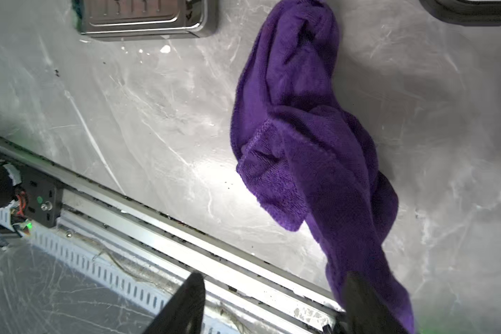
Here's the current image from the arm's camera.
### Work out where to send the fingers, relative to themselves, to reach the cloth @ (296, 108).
2.2 centimeters to the right, 2.9 centimeters up and 12.5 centimeters forward to get there.

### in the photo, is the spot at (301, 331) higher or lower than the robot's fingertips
In the photo, the spot at (301, 331) appears lower than the robot's fingertips.

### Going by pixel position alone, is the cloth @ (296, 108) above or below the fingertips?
The cloth @ (296, 108) appears above the fingertips in the photo.

